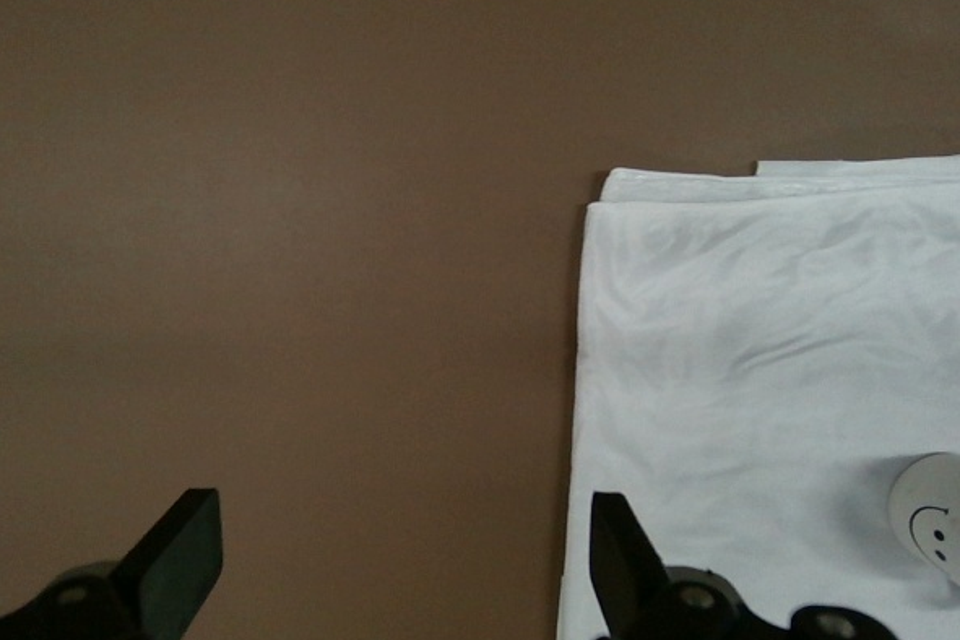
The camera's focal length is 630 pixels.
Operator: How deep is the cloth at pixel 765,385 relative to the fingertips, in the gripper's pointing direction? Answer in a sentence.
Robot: The fingertips would draw level with the cloth at pixel 765,385 after a forward move of 0.325 meters.
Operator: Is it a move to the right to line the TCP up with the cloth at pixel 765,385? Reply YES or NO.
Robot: YES
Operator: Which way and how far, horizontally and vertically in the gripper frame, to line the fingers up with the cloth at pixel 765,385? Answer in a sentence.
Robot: To line the gripper up with the cloth at pixel 765,385 in its own frame, it should move 0.261 meters to the right and 0.038 meters down.
